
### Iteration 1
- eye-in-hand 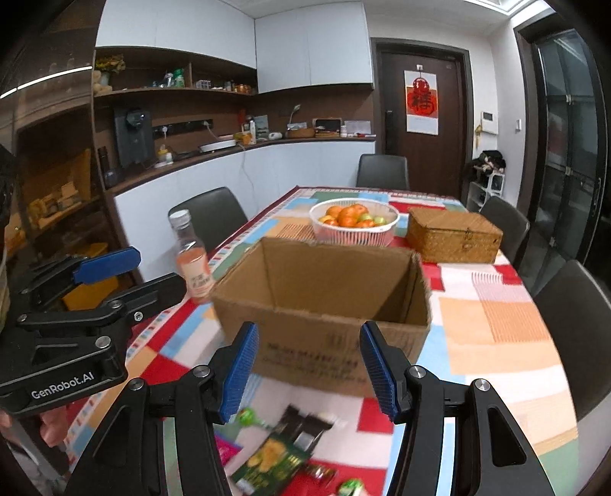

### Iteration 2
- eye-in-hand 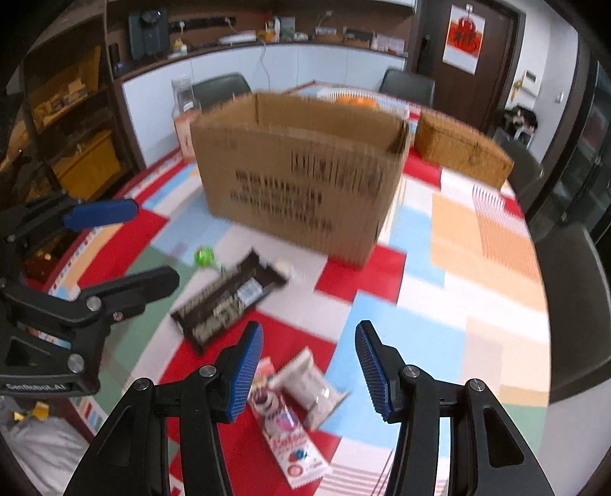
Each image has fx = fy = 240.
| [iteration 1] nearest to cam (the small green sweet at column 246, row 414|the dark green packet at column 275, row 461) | The dark green packet. |
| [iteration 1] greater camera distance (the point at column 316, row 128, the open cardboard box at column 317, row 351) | The point at column 316, row 128. |
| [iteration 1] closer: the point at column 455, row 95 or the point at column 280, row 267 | The point at column 280, row 267. |
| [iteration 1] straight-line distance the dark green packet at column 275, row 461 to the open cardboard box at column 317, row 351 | 0.14 meters. |
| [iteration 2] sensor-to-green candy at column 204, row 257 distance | 0.26 meters. |
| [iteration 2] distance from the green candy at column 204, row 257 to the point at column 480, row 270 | 0.39 meters. |
